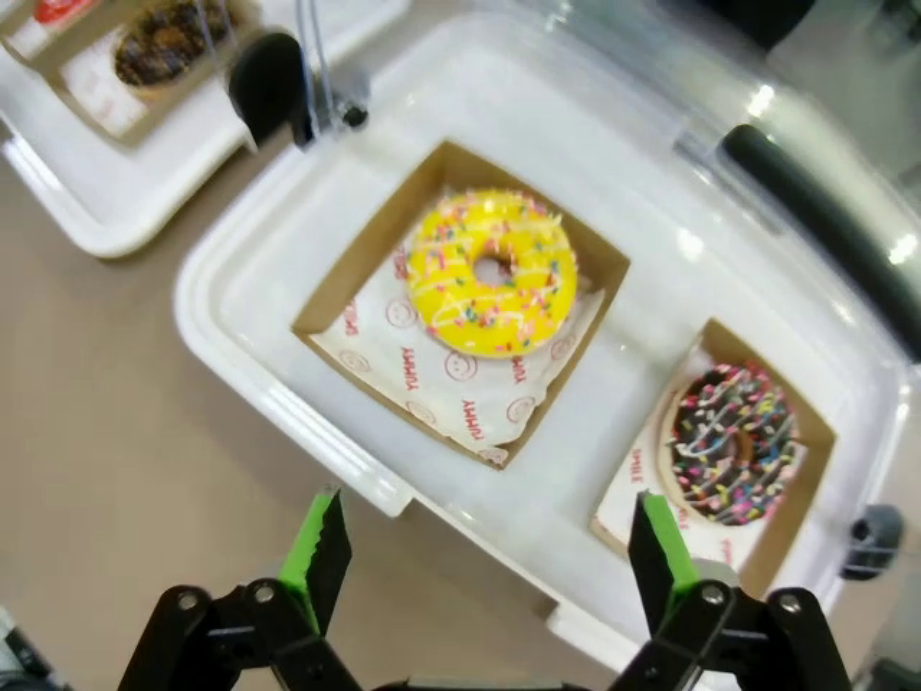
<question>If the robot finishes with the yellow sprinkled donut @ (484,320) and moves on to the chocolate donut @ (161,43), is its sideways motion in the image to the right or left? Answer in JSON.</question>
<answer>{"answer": "left"}</answer>
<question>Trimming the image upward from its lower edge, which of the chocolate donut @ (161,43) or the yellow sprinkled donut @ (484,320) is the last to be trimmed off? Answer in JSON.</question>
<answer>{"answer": "the chocolate donut"}</answer>
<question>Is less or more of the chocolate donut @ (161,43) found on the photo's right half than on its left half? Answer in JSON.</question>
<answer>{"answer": "less"}</answer>
